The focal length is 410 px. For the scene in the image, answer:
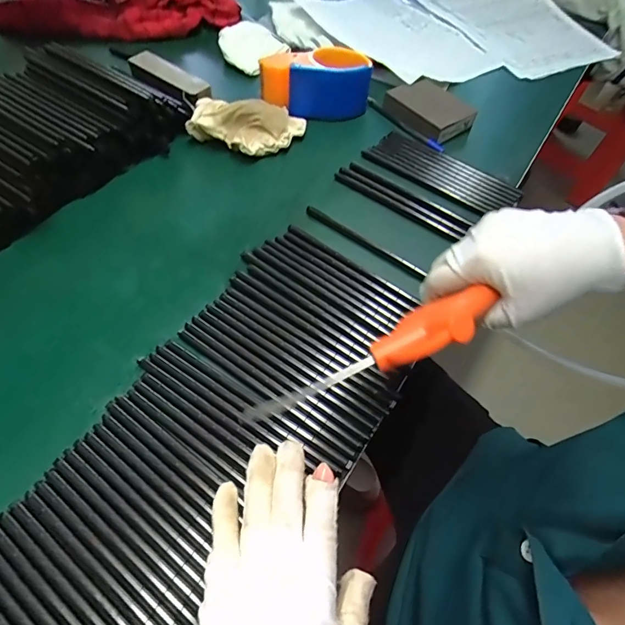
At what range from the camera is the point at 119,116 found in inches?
17.18

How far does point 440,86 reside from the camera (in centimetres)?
57.5

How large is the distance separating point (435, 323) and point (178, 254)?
0.27 metres

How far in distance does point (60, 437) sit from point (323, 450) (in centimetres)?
19.1

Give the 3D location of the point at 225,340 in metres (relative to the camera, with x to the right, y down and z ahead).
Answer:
(-0.072, 0.023, 0.339)

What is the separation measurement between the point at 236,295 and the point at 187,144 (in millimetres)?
234

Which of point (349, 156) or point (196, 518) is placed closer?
point (196, 518)

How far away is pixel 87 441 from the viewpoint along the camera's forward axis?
11.46 inches

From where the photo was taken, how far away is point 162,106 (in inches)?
18.10

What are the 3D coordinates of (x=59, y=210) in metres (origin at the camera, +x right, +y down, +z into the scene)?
(-0.259, -0.104, 0.416)

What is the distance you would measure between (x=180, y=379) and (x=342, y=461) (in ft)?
0.46

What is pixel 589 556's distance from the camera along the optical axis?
0.20m

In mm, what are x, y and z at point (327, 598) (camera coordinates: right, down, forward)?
(8, 161, 228)

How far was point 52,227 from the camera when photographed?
0.40m

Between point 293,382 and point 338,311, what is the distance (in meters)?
0.08

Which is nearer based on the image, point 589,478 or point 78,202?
point 589,478

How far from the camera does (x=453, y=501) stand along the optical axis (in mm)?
360

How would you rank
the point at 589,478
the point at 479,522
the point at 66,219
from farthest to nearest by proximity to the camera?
the point at 66,219
the point at 479,522
the point at 589,478

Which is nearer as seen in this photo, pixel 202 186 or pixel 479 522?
pixel 479 522

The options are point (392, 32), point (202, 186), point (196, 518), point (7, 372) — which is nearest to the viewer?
point (196, 518)

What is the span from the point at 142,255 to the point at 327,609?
328 mm

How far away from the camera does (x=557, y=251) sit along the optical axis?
0.847 ft

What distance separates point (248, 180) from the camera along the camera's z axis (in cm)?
47.2
